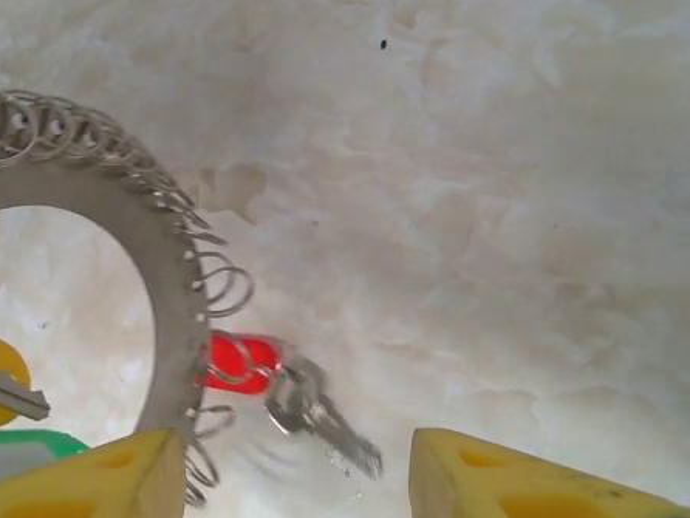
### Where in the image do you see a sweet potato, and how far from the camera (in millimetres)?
Not in frame

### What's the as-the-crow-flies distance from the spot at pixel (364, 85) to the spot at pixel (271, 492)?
172 millimetres

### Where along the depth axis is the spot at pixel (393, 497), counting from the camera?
216 millimetres

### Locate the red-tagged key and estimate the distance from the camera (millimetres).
(245, 361), 248 millimetres

